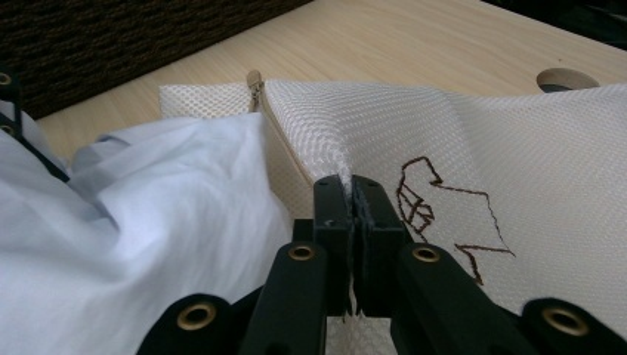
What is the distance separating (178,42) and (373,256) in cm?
35.4

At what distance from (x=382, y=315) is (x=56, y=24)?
353 mm

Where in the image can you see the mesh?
(518, 139)

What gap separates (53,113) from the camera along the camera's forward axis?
0.318 metres

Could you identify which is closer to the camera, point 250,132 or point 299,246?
point 299,246

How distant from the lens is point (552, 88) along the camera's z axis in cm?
30.3

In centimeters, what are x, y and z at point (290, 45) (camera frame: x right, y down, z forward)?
(-2.5, -14.7, 35.8)

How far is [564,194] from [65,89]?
1.423ft

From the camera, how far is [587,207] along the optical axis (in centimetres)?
21.1

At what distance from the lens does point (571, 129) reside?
9.90 inches

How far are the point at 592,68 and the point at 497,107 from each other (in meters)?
0.115

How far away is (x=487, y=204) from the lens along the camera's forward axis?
0.207 meters

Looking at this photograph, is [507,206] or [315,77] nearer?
[507,206]

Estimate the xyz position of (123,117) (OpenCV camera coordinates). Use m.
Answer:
(-0.182, -0.057, 0.307)

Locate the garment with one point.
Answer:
(148, 228)

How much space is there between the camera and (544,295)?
17.6 centimetres

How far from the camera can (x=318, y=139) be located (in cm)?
15.2

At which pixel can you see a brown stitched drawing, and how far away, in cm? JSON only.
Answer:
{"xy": [435, 200], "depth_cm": 19.3}

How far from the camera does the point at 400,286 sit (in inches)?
2.76

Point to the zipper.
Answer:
(297,160)

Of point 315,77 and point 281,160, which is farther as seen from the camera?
point 315,77
